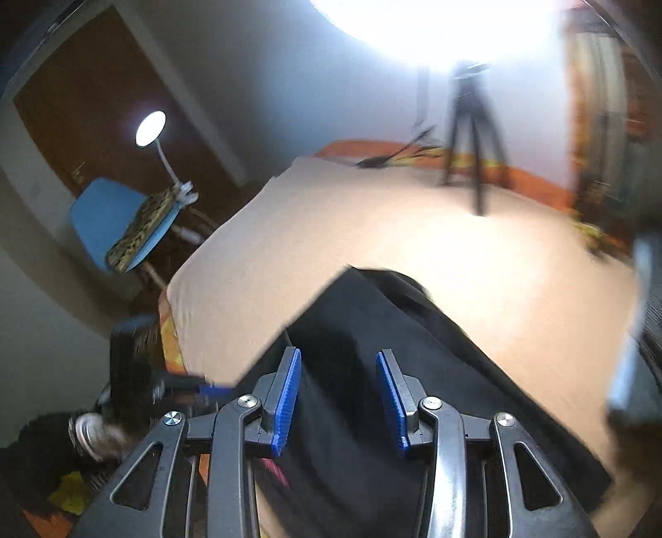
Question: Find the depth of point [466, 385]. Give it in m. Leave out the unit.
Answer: 0.185

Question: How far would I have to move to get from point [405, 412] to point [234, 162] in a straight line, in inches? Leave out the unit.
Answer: 71.7

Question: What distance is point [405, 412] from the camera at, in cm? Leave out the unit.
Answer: 7.1

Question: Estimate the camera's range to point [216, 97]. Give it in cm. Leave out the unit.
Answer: 91.5

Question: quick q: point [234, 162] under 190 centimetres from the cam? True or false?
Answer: True.

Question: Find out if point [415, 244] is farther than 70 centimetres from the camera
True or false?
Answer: False.

